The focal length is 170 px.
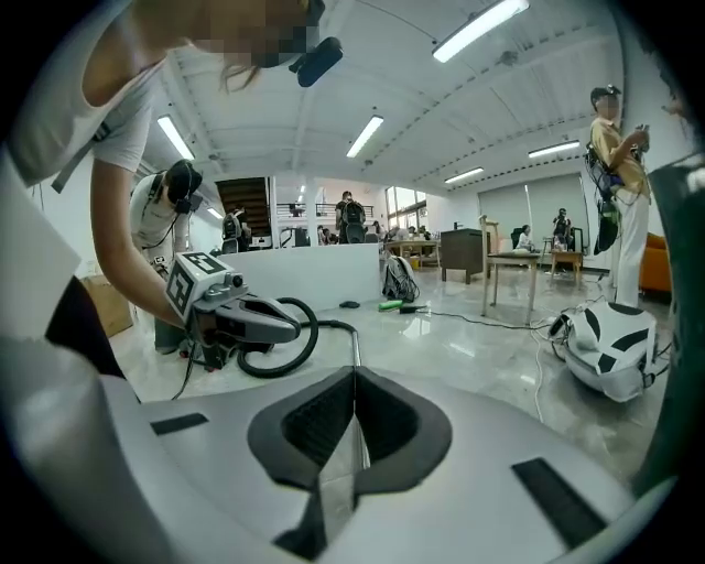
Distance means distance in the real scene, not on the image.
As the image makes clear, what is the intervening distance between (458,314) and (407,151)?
3.89 meters

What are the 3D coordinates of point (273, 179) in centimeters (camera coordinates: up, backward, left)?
(259.4, -351.9, 199.7)

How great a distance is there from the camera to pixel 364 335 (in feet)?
3.10

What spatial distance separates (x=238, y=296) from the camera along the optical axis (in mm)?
217

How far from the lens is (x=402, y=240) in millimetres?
3544

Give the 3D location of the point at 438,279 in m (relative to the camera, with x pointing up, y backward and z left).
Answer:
(0.065, -2.584, -1.403)

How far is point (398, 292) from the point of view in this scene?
1.57 m

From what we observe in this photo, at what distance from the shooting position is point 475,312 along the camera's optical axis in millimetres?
1064

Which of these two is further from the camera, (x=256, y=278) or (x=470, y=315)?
(x=256, y=278)

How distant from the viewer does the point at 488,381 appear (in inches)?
17.33

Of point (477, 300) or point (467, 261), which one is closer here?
point (477, 300)

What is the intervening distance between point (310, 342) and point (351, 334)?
30.2cm

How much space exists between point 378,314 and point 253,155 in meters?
4.09

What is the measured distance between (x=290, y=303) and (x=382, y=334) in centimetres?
56.3

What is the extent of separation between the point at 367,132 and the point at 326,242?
2831mm

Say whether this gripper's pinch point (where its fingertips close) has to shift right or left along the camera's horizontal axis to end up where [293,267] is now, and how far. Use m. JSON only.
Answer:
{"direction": "left", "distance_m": 0.492}

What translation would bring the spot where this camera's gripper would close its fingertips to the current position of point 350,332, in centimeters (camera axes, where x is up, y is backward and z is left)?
(-23.6, -85.3, 1.2)

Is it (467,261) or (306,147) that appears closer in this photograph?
(467,261)

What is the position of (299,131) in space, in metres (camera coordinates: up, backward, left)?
(2.568, -2.169, 0.931)

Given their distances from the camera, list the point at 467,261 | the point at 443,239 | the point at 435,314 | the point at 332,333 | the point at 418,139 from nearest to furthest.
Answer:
the point at 332,333 < the point at 435,314 < the point at 467,261 < the point at 443,239 < the point at 418,139

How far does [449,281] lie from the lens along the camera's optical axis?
2333 mm

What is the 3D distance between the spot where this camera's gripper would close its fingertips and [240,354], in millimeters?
861

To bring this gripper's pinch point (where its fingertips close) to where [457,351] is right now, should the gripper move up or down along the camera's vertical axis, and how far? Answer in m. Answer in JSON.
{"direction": "down", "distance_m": 0.261}

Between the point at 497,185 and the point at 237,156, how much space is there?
22.523ft

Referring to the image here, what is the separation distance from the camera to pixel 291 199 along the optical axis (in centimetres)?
474.3

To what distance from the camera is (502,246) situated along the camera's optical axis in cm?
357.9

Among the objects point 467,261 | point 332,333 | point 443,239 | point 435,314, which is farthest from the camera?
point 443,239
